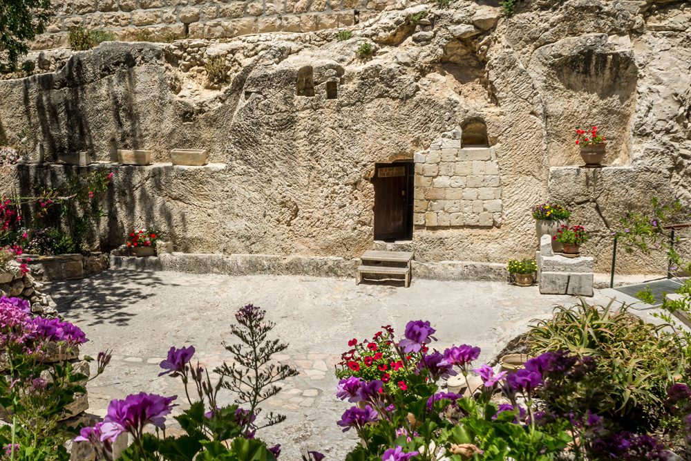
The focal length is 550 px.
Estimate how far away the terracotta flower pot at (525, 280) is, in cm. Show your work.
Edge pixels: (513, 279), (535, 278)
Physical size ~ 35.9 cm
Size in pixels = sqrt((535 - 513)**2 + (279 - 278)**2) = 22 px
Distance = focal length * physical size / size in pixels = 550 * 35.9 / 22 = 897.5 cm
